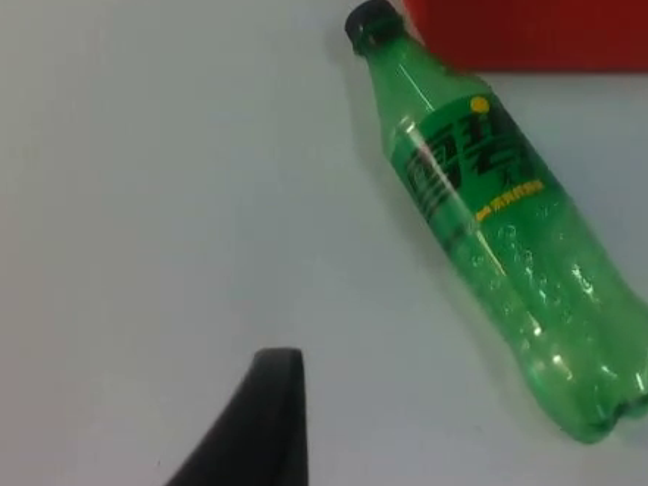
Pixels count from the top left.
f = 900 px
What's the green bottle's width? 6.0 cm
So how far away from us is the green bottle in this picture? 37.7 cm
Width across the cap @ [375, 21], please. 2.7 cm
